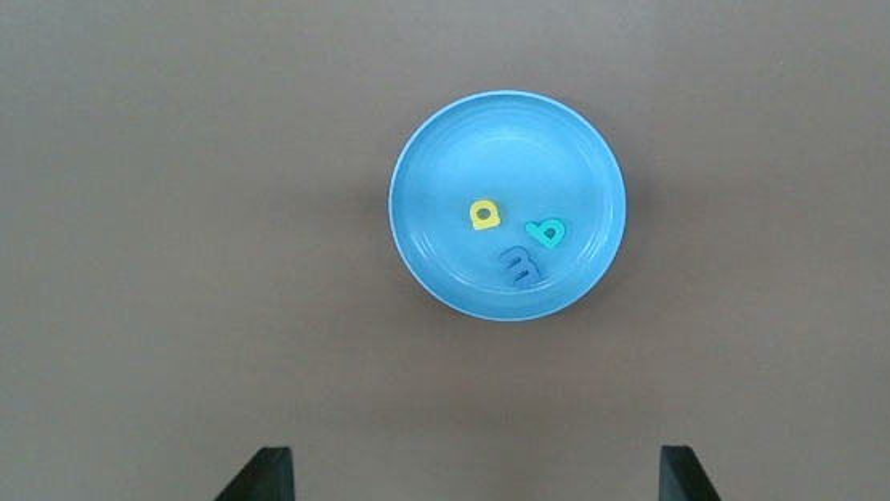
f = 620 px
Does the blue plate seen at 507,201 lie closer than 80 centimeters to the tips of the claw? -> yes
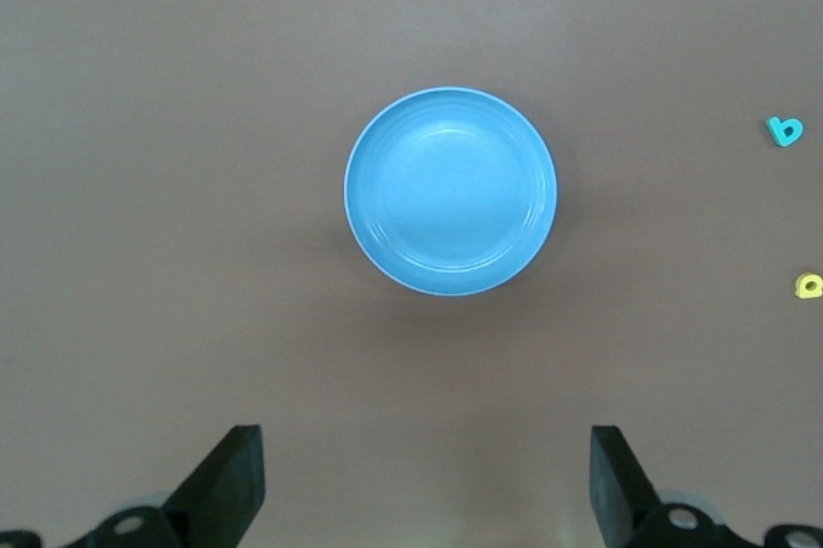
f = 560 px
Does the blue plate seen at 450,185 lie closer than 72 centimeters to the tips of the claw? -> yes
